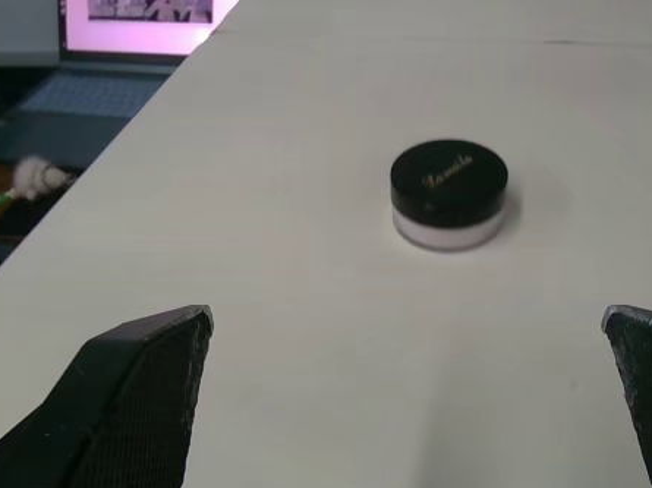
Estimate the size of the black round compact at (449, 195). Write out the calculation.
Physical size ≈ 5.1 cm
Edge pixels: (391, 195), (504, 195)
Size in the image = 504 - 391 = 113 px
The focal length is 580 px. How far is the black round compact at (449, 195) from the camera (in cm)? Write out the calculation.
Distance from the camera = focal length × physical size / size in the image = 580 × 5.1 / 113 = 26.2 cm
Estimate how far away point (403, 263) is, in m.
0.268
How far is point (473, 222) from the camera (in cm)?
26.1
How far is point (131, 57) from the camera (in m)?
0.991
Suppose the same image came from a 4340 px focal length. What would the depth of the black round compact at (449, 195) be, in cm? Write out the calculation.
Distance from the camera = focal length × physical size / size in the image = 4340 × 5.1 / 113 = 195.9 cm
